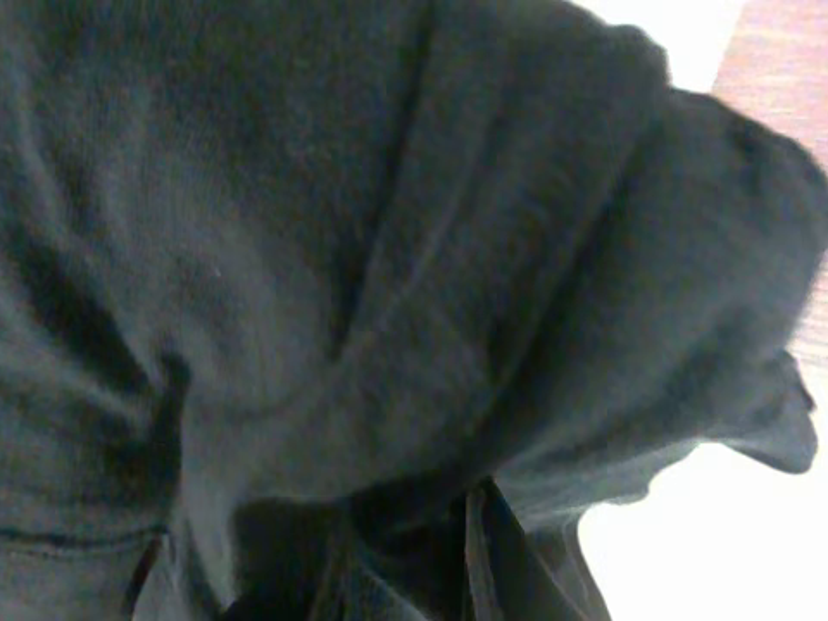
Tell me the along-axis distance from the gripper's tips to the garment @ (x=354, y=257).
22 millimetres
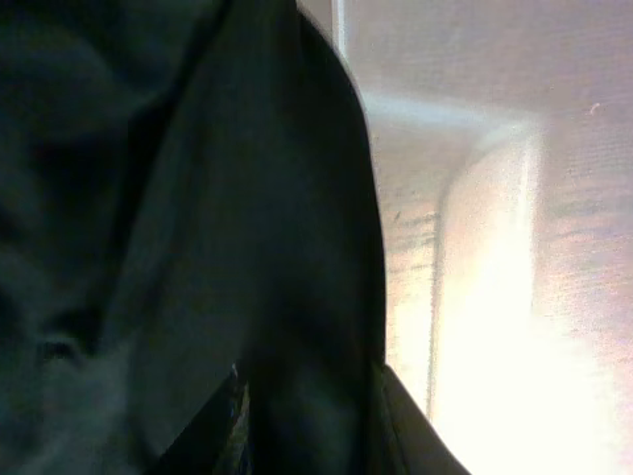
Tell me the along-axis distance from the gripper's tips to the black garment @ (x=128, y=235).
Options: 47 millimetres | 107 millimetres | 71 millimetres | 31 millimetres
71 millimetres
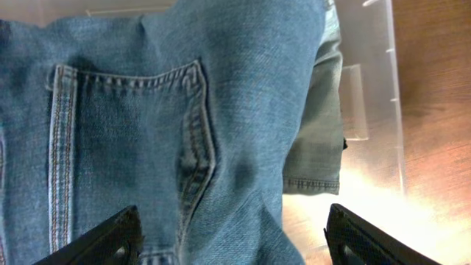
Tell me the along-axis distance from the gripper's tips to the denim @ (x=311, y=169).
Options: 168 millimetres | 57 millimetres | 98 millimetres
168 millimetres
